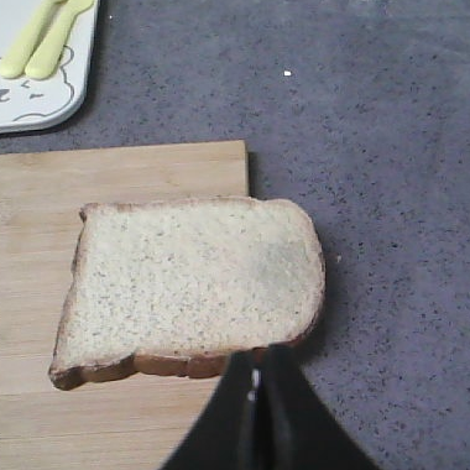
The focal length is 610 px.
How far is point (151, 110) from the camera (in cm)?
46.2
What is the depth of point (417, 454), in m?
0.294
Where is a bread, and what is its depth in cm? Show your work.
Pixel: (188, 282)
Edge pixels: (66, 297), (323, 283)
Span in the image = √((323 - 66)² + (297 - 283)²) = 257 px
Real span ≈ 13.7 cm
Distance = focal length · real span / span in the image = 610 · 13.7 / 257 = 32.5 cm
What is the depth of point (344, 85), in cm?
46.7
